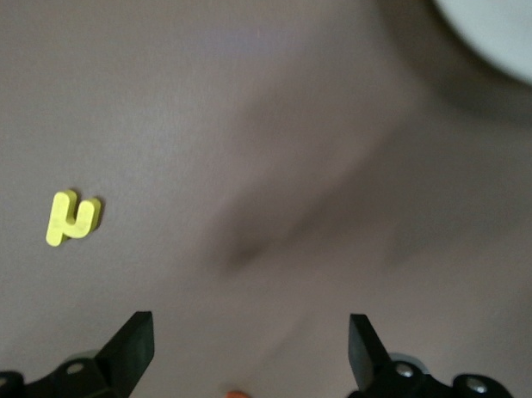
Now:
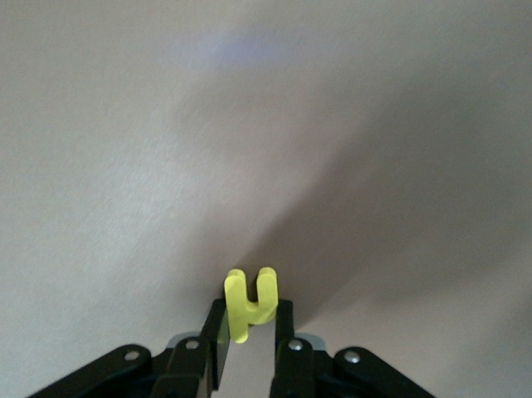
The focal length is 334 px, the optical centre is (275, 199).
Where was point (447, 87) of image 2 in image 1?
[221, 42]
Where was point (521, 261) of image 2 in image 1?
[294, 192]
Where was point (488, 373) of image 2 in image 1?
[276, 287]
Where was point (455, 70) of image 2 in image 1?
[227, 28]
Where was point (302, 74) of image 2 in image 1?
[105, 27]
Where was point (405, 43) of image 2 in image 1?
[185, 4]
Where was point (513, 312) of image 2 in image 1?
[292, 235]
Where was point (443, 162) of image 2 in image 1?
[223, 105]
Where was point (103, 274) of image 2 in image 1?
out of view
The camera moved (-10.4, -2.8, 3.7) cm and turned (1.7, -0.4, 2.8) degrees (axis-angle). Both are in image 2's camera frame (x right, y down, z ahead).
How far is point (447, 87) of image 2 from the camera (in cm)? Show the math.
Same point in image 1: (221, 42)
Lens distortion: small
Without the rotation = (221, 42) rotated by (-1.7, 0.4, -2.8) degrees = (217, 57)
Disparity in x = 217 - 447 = -230 px
Pixels from centre = 217 - 275 = -58 px
Depth = (focal length * move right - pixels from centre * move ahead) / disparity = (334 * (-10.4) - (-58) * 3.7) / (-230) = (-3473.6 - (-214.6)) / (-230) = -3259 / (-230) = 14.2 cm
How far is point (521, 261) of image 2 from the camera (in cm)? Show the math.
Same point in image 1: (294, 192)
Lens distortion: small
Without the rotation = (294, 192) rotated by (-1.7, 0.4, -2.8) degrees = (296, 201)
Disparity in x = 296 - 521 = -225 px
Pixels from centre = 296 - 275 = 21 px
Depth = (focal length * move right - pixels from centre * move ahead) / disparity = (334 * (-10.4) - 21 * 3.7) / (-225) = (-3473.6 - 77.7) / (-225) = -3551.3 / (-225) = 15.8 cm
